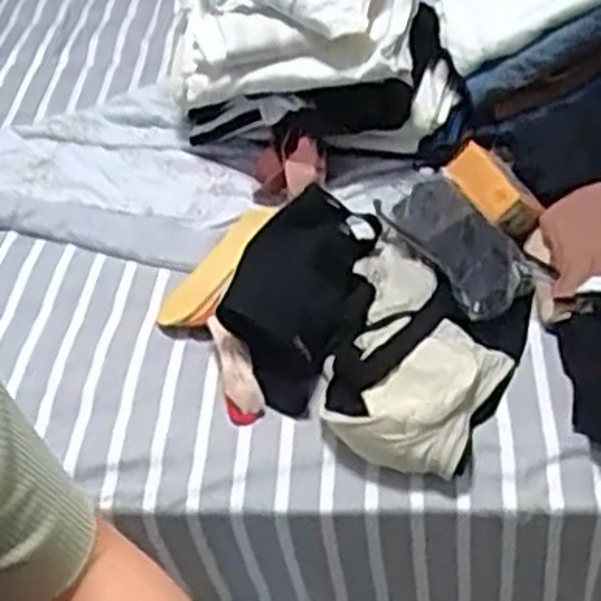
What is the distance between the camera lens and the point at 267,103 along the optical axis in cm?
117.7

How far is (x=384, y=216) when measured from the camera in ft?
3.624

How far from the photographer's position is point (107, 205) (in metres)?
1.211

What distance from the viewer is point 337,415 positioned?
0.899 metres

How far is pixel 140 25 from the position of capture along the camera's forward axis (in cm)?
161.1

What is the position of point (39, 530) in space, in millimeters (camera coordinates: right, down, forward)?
(-88, 78, 305)

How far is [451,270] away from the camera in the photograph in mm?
1025

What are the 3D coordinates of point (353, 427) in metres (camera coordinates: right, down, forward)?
(0.051, 0.123, 0.874)

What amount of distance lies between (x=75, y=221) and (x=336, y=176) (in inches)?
13.96

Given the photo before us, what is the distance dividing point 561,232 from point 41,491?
87.7 cm

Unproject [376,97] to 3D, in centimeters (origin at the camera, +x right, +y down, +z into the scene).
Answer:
(9.5, -25.5, 112.8)

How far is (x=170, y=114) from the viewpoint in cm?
130.0

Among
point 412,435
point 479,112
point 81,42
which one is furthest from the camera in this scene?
point 81,42

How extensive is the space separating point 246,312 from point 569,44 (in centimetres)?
54.9

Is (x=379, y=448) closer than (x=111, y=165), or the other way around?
(x=379, y=448)

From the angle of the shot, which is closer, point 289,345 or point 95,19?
point 289,345

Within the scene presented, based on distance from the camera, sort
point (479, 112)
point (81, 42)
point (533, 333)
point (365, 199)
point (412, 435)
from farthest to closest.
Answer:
point (81, 42)
point (479, 112)
point (365, 199)
point (533, 333)
point (412, 435)

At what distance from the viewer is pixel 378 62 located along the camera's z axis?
1120 mm

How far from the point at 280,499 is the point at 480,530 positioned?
0.197 m

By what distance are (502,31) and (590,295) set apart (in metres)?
0.423

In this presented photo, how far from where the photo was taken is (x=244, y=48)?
1126 mm

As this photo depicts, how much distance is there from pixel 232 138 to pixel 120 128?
0.586 ft

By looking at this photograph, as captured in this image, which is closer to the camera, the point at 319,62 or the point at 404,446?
the point at 404,446
